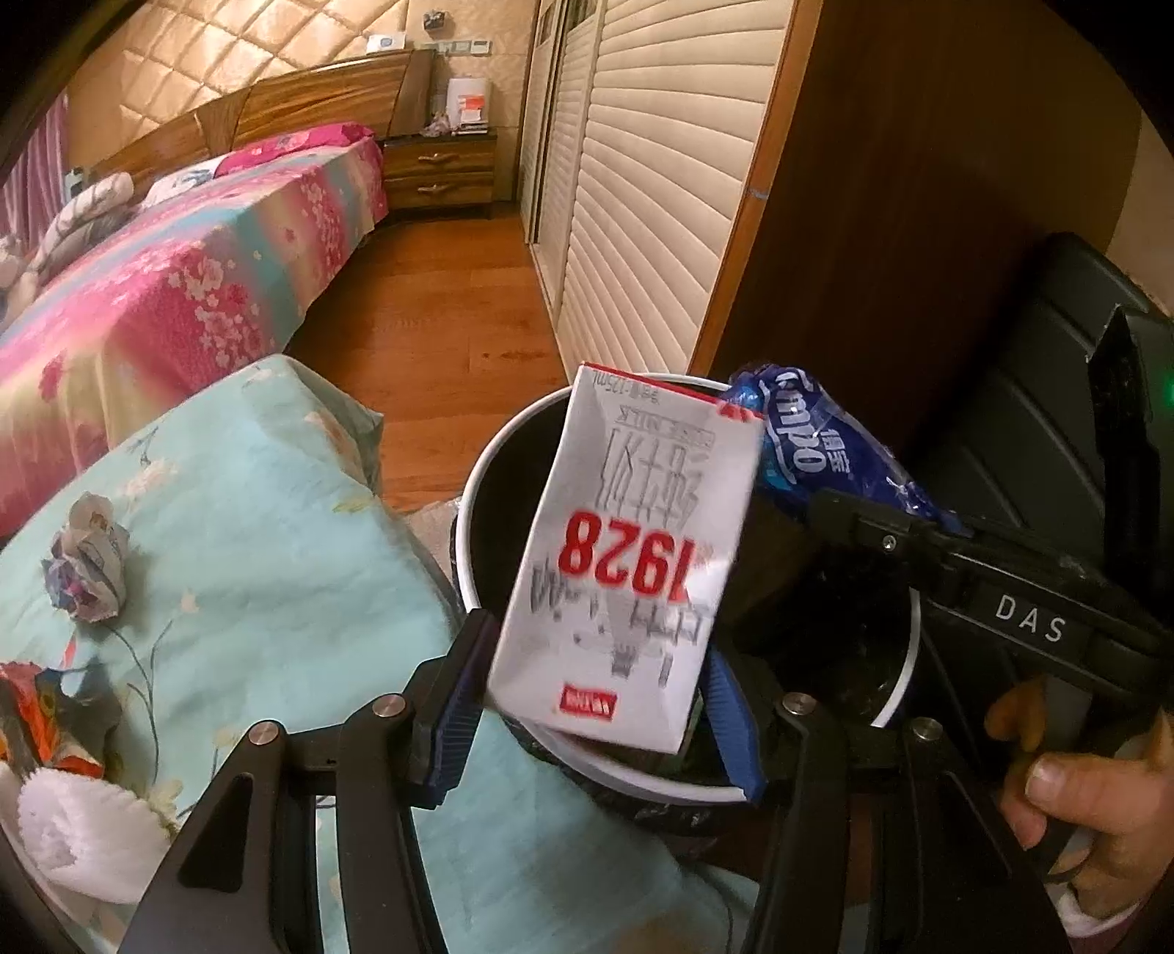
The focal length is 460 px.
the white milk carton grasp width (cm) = 4.5
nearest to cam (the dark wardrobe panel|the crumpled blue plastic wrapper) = crumpled blue plastic wrapper
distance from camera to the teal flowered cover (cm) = 15.9
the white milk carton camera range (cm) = 10.1
